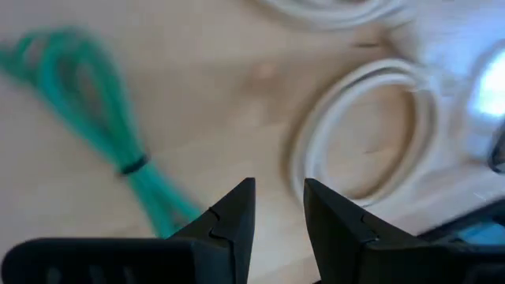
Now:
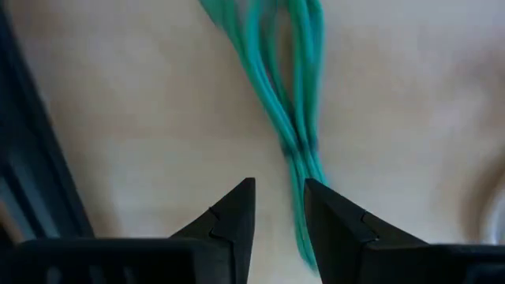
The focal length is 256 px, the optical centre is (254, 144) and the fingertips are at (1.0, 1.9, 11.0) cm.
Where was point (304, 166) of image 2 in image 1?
[144, 178]
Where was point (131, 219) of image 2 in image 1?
out of view
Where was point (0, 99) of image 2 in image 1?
out of view
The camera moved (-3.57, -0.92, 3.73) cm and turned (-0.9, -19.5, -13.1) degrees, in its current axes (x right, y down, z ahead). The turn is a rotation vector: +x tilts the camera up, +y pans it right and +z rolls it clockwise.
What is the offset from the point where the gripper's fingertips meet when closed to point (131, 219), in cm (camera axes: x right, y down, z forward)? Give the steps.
Match in image 1: out of view, so can't triangulate
Depth ≈ 16.0 cm
Right of the camera = (x − centre x) × depth / focal length = (131 − 254) × 16.0 / 256 = -7.7 cm
Down from the camera = (y − centre y) × depth / focal length = (219 − 144) × 16.0 / 256 = 4.7 cm
Offset = (right, down, depth) − fingertips = (-7.7, 4.7, 16.0) − (1.0, 1.9, 11.0) = (-8.7, 2.8, 5.0) cm
Between the fingers? no
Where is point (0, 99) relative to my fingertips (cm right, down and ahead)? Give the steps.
Match in image 1: out of view, so can't triangulate
Depth ≈ 11.1 cm
Right of the camera ≈ -11.2 cm
Down from the camera ≈ -2.0 cm
Offset = (right, down, depth) − fingertips = (-11.2, -2.0, 11.1) − (1.0, 1.9, 11.0) = (-12.2, -3.9, 0.1) cm
Between the fingers? no
